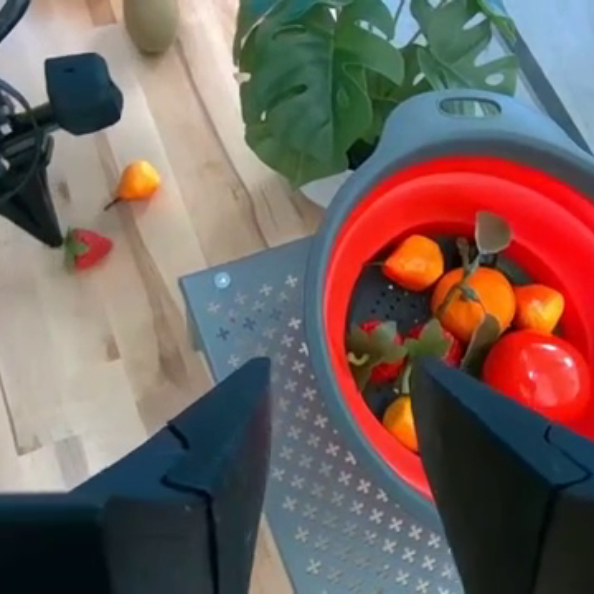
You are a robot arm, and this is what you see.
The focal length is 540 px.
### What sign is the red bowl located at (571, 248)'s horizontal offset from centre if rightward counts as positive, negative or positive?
positive

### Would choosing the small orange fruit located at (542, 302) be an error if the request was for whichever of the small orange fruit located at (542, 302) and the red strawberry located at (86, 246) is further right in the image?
no

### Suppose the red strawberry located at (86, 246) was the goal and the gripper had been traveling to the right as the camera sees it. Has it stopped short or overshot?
overshot

